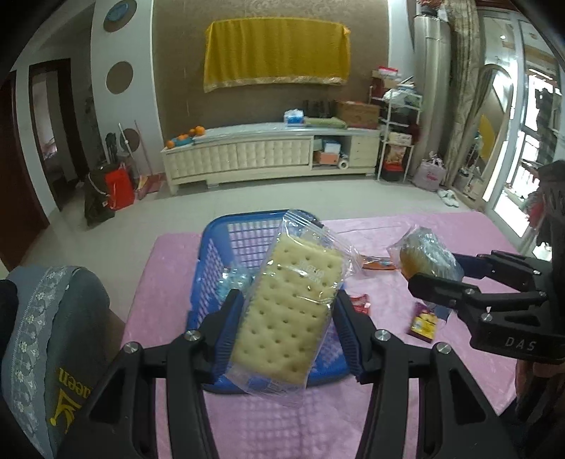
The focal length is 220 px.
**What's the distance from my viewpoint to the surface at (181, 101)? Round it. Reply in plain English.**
In camera coordinates, the surface at (181, 101) has a depth of 1.36 metres.

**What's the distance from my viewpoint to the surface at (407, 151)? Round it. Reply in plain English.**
In camera coordinates, the surface at (407, 151) has a depth of 1.54 metres.

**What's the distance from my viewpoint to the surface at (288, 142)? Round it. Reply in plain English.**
In camera coordinates, the surface at (288, 142) has a depth of 1.44 metres.

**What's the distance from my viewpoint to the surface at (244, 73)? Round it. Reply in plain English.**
In camera coordinates, the surface at (244, 73) has a depth of 1.25 metres.

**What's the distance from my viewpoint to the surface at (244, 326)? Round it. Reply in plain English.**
In camera coordinates, the surface at (244, 326) has a depth of 0.10 metres.

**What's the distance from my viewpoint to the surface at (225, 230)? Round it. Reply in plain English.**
In camera coordinates, the surface at (225, 230) has a depth of 0.34 metres.

